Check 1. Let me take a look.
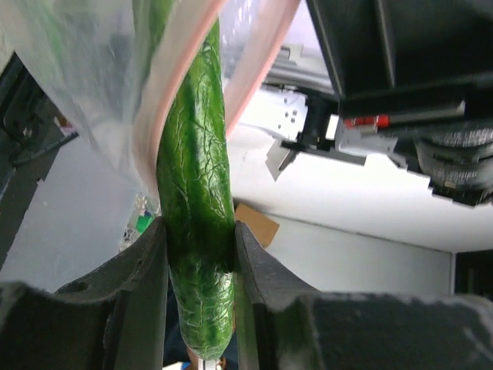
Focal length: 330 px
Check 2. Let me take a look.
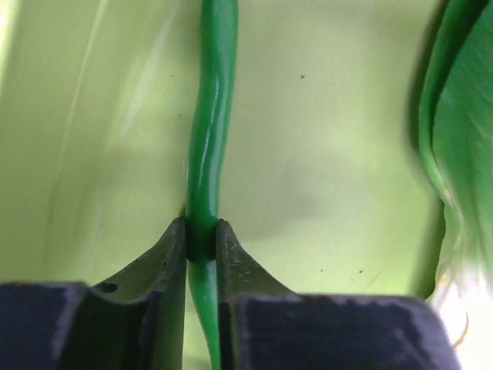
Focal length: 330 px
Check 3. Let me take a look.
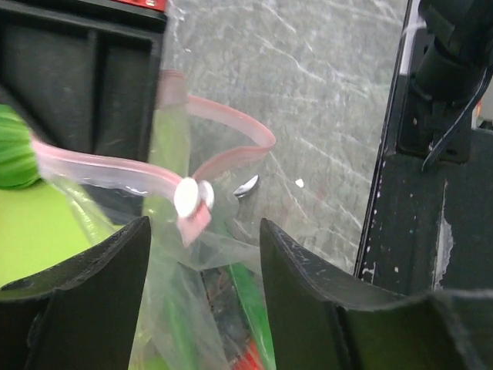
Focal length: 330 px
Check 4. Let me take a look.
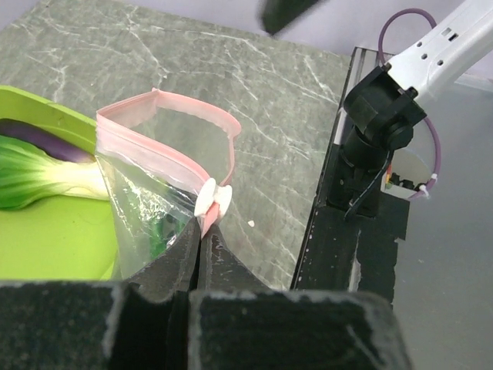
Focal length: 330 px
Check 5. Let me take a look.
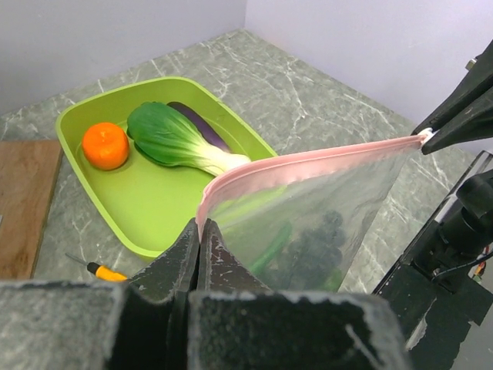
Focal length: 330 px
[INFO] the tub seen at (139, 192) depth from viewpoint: 54.4 cm
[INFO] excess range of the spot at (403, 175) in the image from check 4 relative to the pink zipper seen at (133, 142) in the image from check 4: 37.9 cm
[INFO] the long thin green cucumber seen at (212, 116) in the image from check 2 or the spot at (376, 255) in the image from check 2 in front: The long thin green cucumber seen at (212, 116) in the image from check 2
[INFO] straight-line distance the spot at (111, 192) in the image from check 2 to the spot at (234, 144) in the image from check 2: 5.5 cm
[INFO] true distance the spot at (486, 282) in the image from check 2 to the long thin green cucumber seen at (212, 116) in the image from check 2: 14.0 cm
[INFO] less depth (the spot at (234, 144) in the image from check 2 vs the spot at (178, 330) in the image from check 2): The spot at (178, 330) in the image from check 2
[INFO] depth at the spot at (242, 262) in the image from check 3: 32.9 cm
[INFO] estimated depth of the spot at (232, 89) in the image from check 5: 78.4 cm
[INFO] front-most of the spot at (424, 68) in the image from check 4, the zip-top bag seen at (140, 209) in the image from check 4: The zip-top bag seen at (140, 209) in the image from check 4
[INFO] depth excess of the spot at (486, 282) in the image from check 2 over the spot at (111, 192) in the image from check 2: 2.2 cm
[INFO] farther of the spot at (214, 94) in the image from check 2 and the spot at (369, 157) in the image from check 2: The spot at (369, 157) in the image from check 2
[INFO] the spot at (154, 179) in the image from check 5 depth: 56.7 cm
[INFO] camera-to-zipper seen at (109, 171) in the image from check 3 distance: 12.8 cm
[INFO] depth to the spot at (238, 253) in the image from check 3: 33.4 cm
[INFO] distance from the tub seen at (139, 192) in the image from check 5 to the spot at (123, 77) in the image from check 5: 36.2 cm
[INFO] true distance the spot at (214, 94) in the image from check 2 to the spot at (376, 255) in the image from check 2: 12.5 cm
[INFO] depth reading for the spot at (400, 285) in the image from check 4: 42.8 cm
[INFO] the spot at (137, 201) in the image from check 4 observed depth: 15.4 cm
